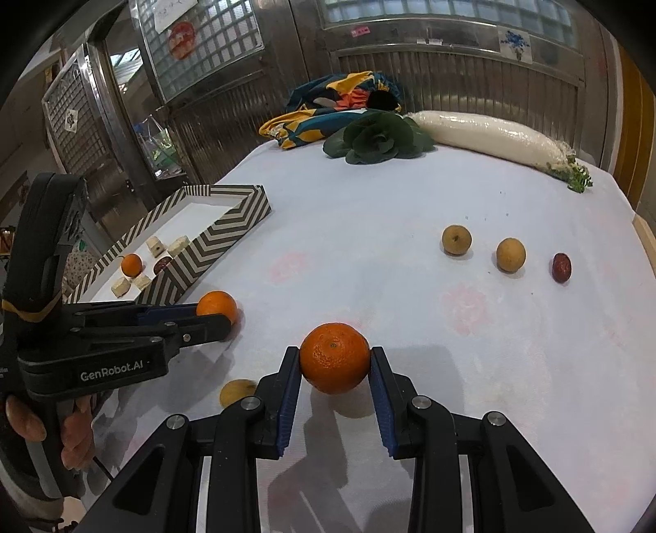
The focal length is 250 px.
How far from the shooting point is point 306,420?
130mm

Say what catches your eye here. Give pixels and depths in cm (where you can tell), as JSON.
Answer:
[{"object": "white radish", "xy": [488, 137], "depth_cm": 28.7}, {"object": "red date", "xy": [561, 267]}, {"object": "colourful cloth", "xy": [328, 109], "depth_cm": 42.8}, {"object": "small yellow-brown fruit", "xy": [237, 392]}]

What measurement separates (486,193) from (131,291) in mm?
455

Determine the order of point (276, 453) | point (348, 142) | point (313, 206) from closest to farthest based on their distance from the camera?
point (276, 453)
point (313, 206)
point (348, 142)

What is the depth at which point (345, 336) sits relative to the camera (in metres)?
0.112

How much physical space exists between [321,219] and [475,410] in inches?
8.70

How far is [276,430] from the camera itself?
6.9 centimetres

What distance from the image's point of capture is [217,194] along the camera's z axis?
32.6cm

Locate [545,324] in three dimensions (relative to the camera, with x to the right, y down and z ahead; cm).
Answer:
(15.4, 2.4, 13.1)

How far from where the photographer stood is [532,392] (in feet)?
0.350

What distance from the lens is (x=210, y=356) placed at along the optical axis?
17.1 centimetres

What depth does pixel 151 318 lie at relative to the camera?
14.9cm

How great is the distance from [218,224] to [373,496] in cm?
26.0

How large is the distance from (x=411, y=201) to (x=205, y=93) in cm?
93.0

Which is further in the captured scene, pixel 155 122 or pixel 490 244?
pixel 155 122

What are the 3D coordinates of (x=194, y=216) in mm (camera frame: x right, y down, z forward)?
(-212, -118, 344)

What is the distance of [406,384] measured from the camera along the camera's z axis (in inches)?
3.58

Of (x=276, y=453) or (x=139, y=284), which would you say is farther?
(x=139, y=284)
